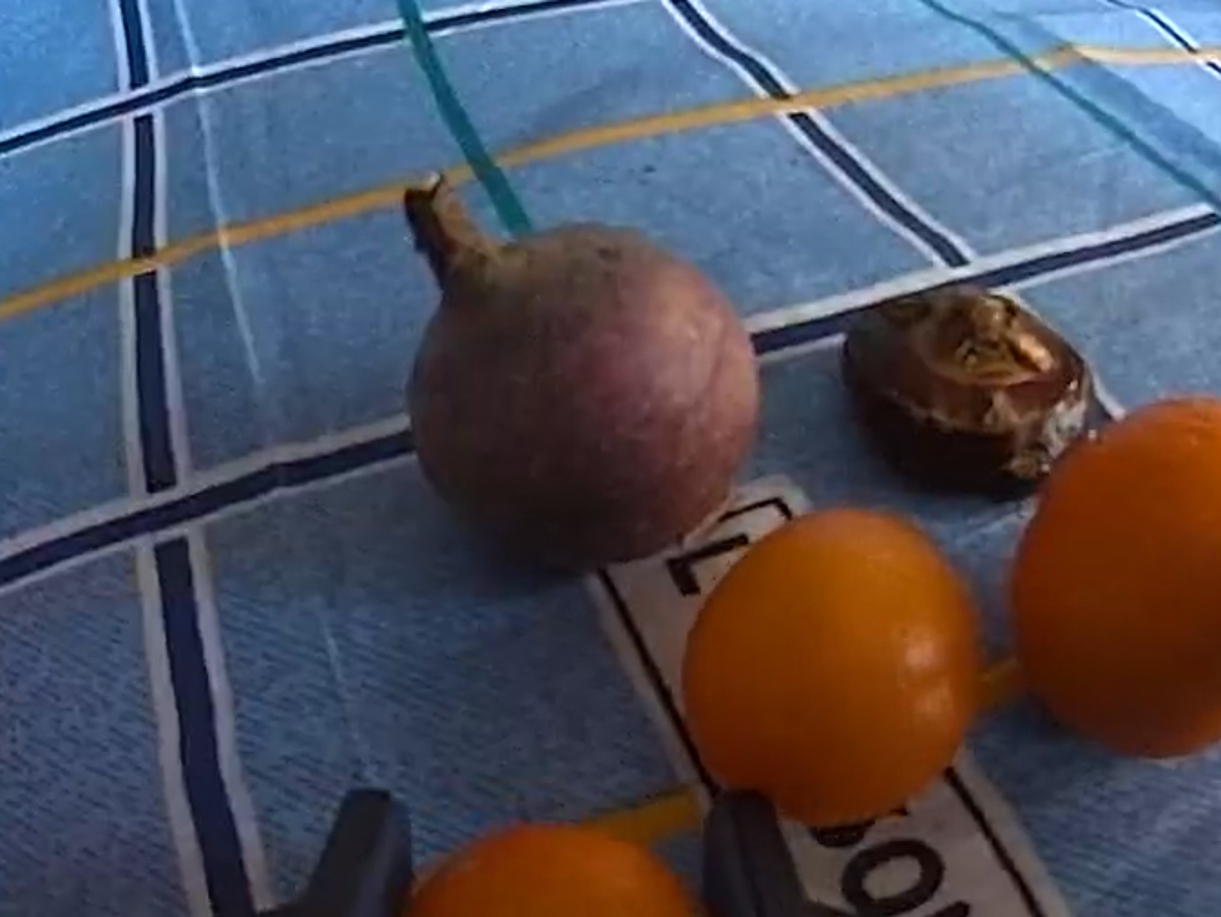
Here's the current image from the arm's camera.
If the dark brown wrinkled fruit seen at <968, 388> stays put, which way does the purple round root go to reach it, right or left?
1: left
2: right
2
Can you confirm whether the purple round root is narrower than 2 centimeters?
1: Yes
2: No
2
